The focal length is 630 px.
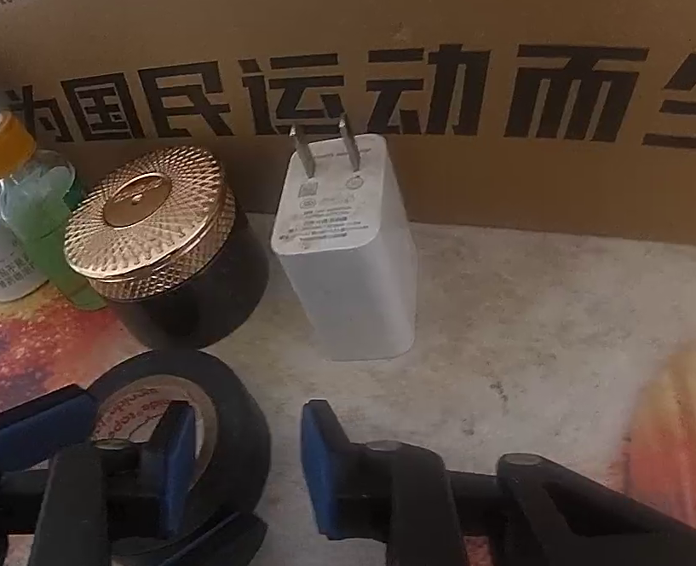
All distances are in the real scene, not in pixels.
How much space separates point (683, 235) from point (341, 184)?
10.4 cm

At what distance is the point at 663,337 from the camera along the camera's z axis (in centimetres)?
15.9

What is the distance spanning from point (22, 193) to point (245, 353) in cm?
9.0

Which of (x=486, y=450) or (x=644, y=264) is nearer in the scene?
(x=486, y=450)

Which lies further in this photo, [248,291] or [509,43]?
[248,291]

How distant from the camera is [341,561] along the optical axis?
0.463 feet

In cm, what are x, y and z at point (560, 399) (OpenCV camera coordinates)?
(5.6, 3.0, 15.7)

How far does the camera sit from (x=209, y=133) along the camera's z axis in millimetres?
203

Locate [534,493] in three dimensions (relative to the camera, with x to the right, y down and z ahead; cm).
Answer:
(2.6, 2.8, 8.0)

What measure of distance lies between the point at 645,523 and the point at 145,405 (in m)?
0.119

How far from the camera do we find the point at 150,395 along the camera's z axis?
0.500ft

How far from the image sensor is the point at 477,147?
173mm

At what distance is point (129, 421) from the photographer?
150 mm

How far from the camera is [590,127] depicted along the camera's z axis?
6.00 inches

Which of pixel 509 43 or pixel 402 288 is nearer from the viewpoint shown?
pixel 509 43

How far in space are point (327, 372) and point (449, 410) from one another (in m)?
0.038

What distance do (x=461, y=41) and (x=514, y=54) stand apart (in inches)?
0.52

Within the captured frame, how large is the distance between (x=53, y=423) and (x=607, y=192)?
0.537 feet

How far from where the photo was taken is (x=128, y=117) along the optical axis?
20.8 centimetres

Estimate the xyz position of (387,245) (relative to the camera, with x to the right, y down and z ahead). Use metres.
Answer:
(0.010, -0.009, 0.154)

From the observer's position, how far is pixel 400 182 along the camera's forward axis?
19.5 cm

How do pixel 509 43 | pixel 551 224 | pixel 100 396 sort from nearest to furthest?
pixel 509 43 → pixel 100 396 → pixel 551 224

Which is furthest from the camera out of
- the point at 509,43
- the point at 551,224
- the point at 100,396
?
the point at 551,224
